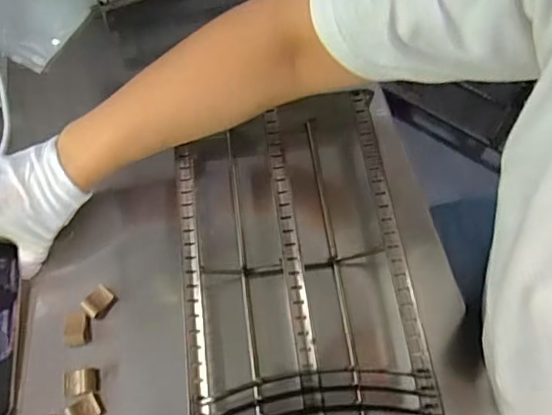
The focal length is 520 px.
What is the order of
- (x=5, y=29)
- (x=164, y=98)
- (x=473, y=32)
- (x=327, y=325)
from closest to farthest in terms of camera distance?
1. (x=473, y=32)
2. (x=164, y=98)
3. (x=327, y=325)
4. (x=5, y=29)

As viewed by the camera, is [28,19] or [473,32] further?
[28,19]

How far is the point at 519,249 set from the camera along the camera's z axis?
307 millimetres

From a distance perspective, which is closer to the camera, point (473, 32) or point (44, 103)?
point (473, 32)

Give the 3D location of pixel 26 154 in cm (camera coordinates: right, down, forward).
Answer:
(-22.6, -4.8, 46.0)

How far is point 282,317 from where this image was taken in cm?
59.3

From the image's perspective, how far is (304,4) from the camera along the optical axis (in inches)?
13.95

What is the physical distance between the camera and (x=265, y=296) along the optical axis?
598 millimetres

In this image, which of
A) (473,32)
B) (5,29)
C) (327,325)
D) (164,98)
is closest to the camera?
(473,32)

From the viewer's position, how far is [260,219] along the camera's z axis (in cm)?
65.3

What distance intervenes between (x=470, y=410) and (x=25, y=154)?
472mm

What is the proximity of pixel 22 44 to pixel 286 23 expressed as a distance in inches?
15.71

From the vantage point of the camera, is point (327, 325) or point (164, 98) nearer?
point (164, 98)

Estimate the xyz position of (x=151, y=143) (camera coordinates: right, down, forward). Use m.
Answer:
(-0.104, -0.054, 0.426)

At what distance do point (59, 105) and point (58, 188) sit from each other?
21.3 cm

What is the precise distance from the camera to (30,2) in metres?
0.63

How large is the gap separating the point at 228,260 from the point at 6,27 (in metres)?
0.40

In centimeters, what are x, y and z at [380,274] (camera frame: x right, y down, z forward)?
(10.4, 6.6, 53.8)

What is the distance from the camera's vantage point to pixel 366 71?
13.75 inches

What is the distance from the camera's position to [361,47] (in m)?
0.33

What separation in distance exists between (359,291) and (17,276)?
33.2cm

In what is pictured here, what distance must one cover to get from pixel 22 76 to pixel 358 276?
0.45 metres

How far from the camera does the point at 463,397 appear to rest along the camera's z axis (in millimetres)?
517
